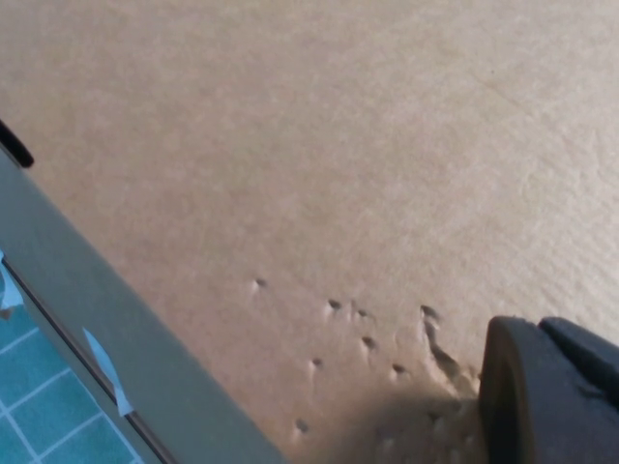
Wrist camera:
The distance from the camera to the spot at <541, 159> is 17.8 centimeters.
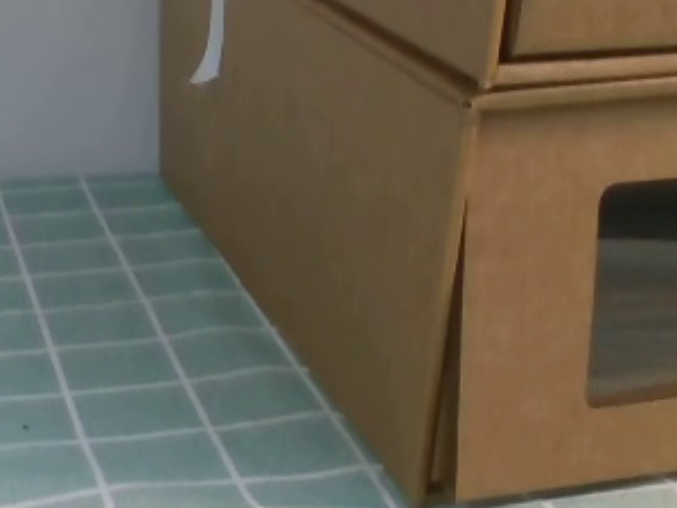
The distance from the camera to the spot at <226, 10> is 57.6 centimeters.
